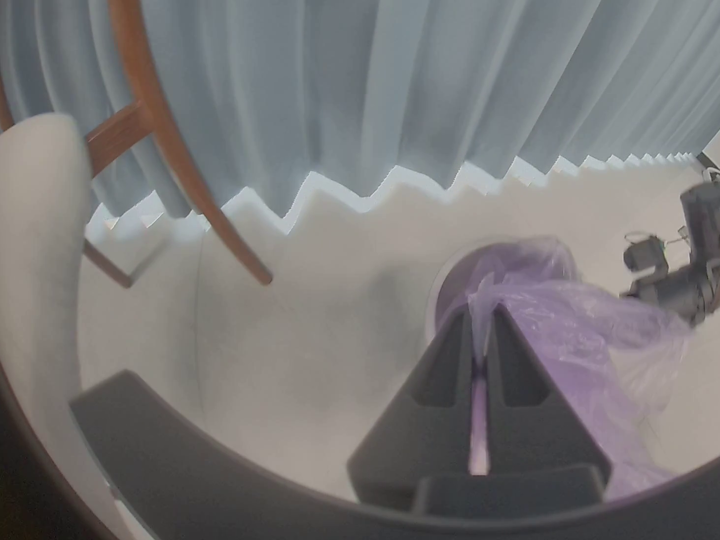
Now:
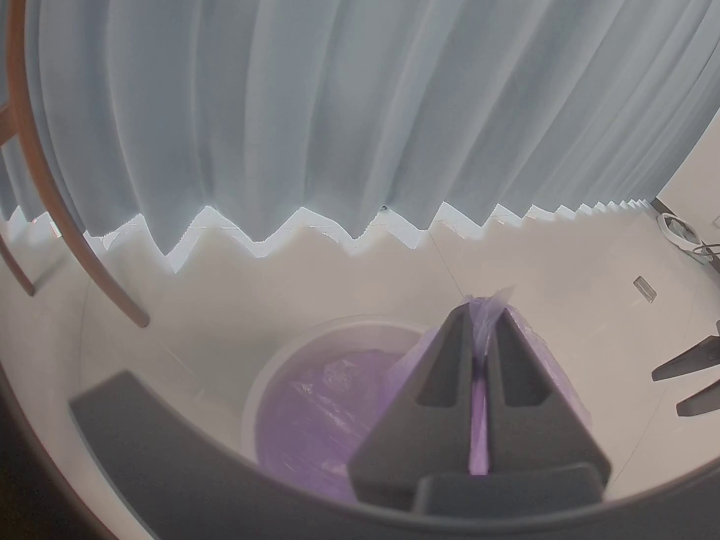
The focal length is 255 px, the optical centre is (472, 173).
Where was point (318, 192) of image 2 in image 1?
[411, 151]
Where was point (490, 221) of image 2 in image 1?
[552, 170]
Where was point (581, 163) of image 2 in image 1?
[632, 117]
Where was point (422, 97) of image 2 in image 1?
[503, 65]
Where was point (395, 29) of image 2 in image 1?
[488, 13]
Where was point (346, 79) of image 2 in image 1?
[443, 55]
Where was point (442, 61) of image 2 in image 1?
[520, 34]
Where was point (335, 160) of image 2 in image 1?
[430, 123]
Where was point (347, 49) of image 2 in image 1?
[445, 29]
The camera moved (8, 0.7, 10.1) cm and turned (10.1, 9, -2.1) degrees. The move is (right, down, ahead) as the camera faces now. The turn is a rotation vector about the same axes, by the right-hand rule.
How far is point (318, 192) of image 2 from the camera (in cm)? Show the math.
Same point in image 1: (411, 151)
Lens distortion: too large to triangulate
Depth ~ 49.1 cm
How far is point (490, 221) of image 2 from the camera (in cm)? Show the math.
Same point in image 1: (552, 170)
Lens distortion: small
Without the rotation = (552, 170) rotated by (-10.1, -9, 2.1) degrees = (510, 217)
Disparity in x = 510 - 490 = 20 px
Pixels from centre = 510 - 472 = 38 px
Depth = (focal length * move right - pixels from centre * move ahead) / disparity = (255 * 8 - 38 * 10.1) / 20 = (2040 - 383.8) / 20 = 1656.2 / 20 = 82.8 cm
